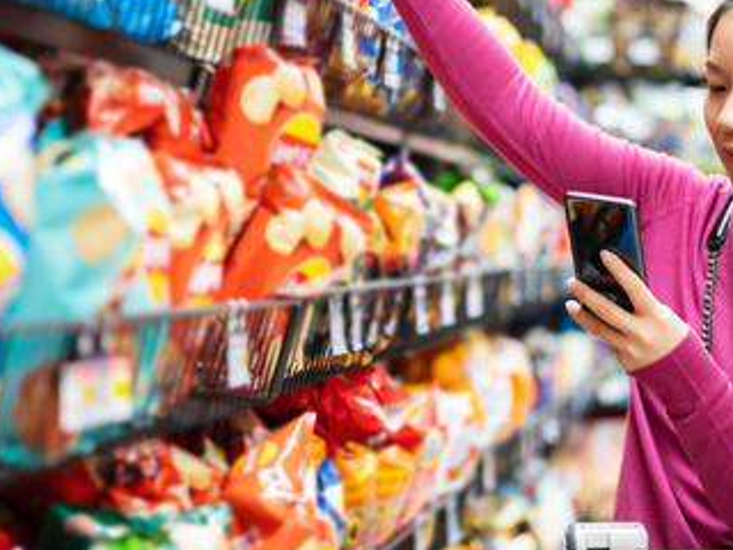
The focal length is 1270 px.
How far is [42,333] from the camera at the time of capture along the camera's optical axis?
0.83 metres

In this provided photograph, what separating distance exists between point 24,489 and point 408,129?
130 centimetres

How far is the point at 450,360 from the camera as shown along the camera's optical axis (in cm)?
254

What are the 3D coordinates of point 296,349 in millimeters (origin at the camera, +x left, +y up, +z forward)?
(78, -83, 1418)

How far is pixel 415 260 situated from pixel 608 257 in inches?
28.9

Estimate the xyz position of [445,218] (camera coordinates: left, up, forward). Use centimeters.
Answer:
(-14, 10, 219)

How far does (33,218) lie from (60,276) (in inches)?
1.7

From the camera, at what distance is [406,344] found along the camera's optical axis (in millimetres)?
1951

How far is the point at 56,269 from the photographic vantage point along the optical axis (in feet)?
2.83

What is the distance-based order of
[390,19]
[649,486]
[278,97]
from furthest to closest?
[390,19] → [649,486] → [278,97]

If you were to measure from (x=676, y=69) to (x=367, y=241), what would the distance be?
10.2 ft

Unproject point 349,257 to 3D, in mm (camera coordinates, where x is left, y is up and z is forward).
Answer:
(21, 21, 1513)

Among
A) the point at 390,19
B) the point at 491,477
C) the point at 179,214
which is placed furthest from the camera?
the point at 491,477

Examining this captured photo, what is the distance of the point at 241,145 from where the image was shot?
1321mm

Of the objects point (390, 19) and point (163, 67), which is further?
point (390, 19)

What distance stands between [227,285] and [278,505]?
233 millimetres

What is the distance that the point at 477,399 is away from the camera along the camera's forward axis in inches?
95.5

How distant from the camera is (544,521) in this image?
3271 mm

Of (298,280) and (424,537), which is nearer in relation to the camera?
(298,280)

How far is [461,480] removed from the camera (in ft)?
7.80

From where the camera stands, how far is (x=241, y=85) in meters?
1.33

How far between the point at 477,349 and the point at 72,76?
5.52ft
